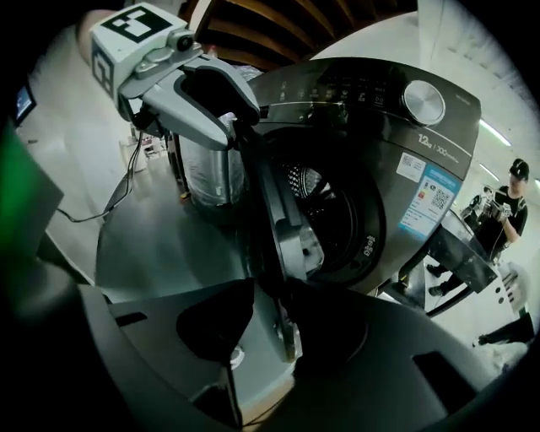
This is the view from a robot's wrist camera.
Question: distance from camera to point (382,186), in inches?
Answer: 6.5 in

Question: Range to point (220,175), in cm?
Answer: 72.6 cm

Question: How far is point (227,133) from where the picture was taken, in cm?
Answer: 10.7 cm

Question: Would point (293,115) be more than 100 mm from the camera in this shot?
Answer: Yes

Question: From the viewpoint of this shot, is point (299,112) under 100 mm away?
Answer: No

